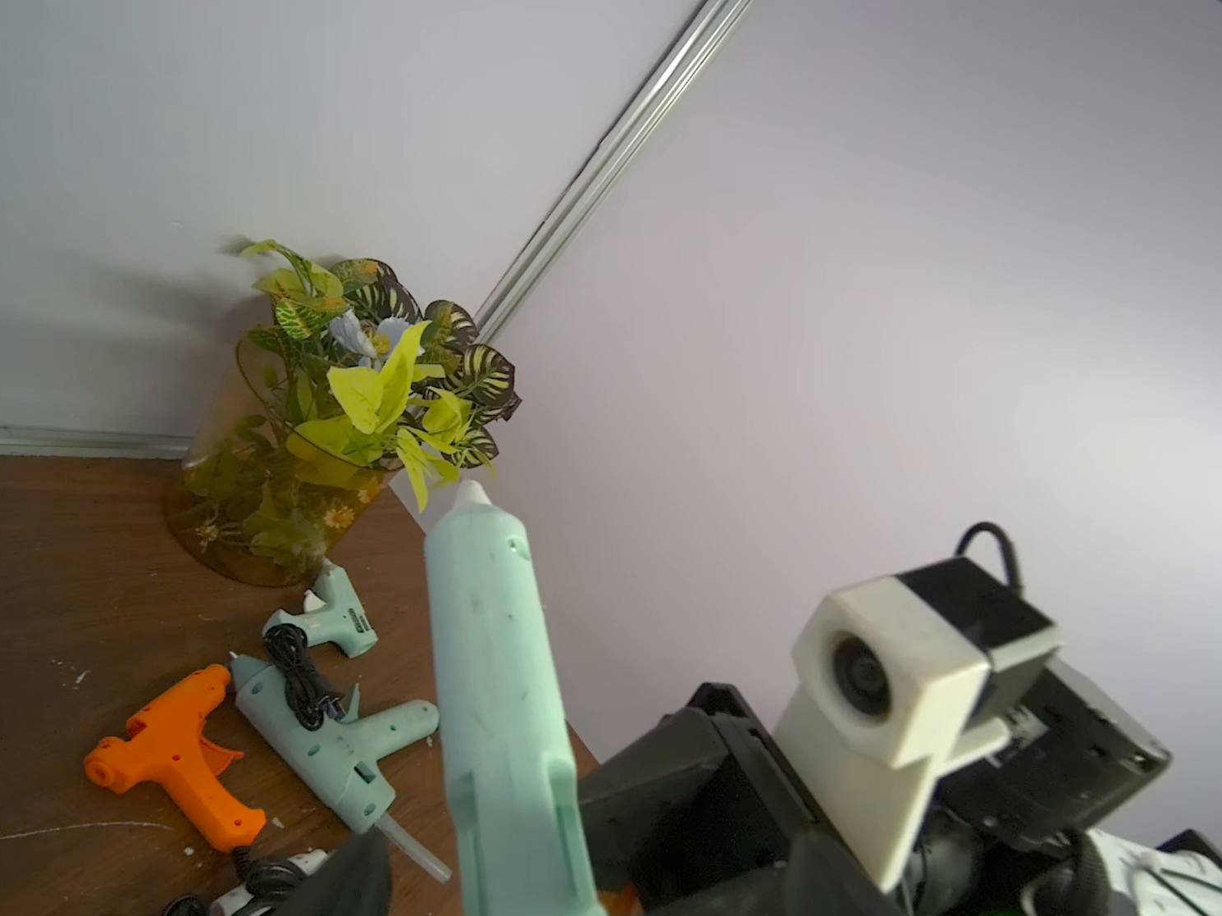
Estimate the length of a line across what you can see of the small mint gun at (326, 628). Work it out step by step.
Real size ≈ 6.7 cm
Opposite edges: (303, 600), (350, 657)
Size in the image = sqrt((350 - 303)^2 + (657 - 600)^2) = 74 px
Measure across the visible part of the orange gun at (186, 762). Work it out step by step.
Real size ≈ 10.8 cm
Opposite edges: (146, 708), (248, 845)
Size in the image = sqrt((248 - 146)^2 + (845 - 708)^2) = 171 px
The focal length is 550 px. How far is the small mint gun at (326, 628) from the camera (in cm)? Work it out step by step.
Distance = focal length * real size / size in the image = 550 * 6.7 / 74 = 49.8 cm
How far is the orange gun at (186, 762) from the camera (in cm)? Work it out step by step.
Distance = focal length * real size / size in the image = 550 * 10.8 / 171 = 34.7 cm
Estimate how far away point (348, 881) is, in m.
0.079
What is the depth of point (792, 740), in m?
0.175
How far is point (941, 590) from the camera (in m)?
0.134
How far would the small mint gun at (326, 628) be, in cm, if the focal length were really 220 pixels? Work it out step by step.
Distance = focal length * real size / size in the image = 220 * 6.7 / 74 = 19.9 cm
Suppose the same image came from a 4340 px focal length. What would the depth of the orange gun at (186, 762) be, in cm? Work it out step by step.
Distance = focal length * real size / size in the image = 4340 * 10.8 / 171 = 274.1 cm
